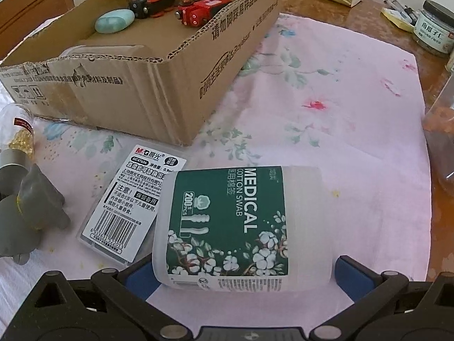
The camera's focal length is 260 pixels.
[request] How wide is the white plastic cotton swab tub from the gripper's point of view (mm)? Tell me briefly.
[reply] Close to 82 millimetres.
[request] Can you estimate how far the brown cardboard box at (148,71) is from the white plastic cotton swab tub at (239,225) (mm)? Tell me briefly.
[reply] Straight line: 94 millimetres.
